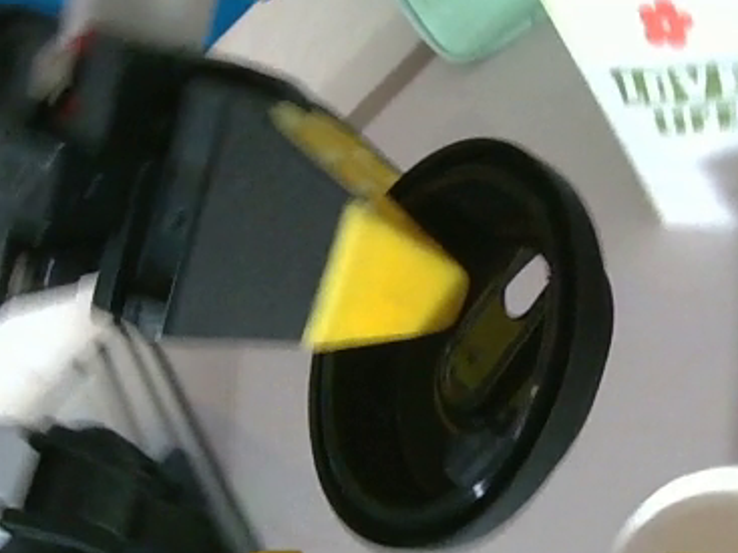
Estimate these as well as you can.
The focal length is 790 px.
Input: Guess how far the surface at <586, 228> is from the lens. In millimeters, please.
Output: 147
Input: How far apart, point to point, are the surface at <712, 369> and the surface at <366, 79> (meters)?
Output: 0.523
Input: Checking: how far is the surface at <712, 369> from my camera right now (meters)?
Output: 0.413
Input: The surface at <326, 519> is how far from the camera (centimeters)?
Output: 51.9
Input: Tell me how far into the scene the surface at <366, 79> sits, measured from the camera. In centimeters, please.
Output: 83.0
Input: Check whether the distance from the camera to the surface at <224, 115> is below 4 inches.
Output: nope
